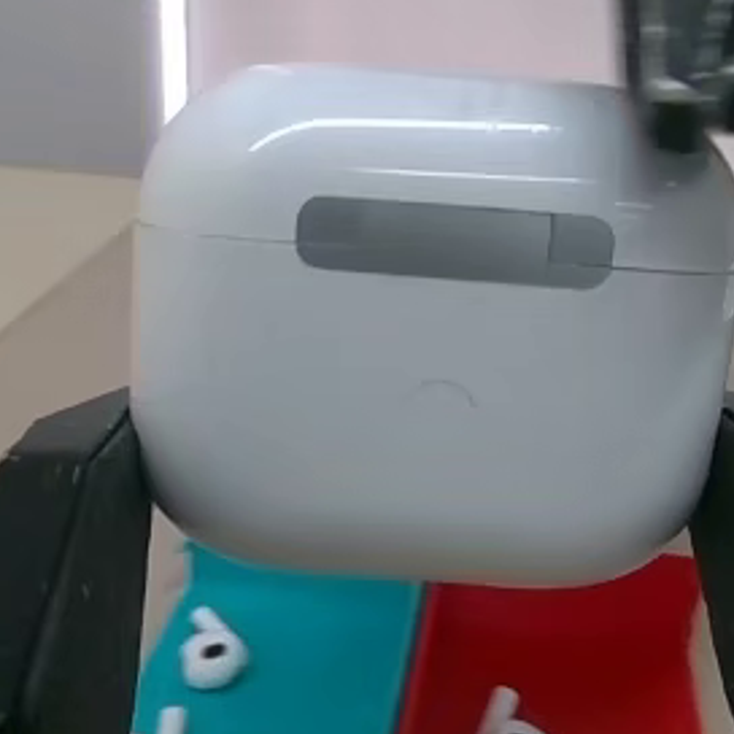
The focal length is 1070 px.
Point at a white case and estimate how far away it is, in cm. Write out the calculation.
Pixel: (435, 308)
Endpoints: (135, 305), (730, 348)
Size in pixels = √((730 - 135)² + (348 - 305)²) = 597 px
Actual size ≈ 4.8 cm
Distance = focal length × actual size / size in pixels = 1070 × 4.8 / 597 = 8.6 cm
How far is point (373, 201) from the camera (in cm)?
8.3
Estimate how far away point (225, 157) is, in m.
0.083
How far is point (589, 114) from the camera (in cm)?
8.1
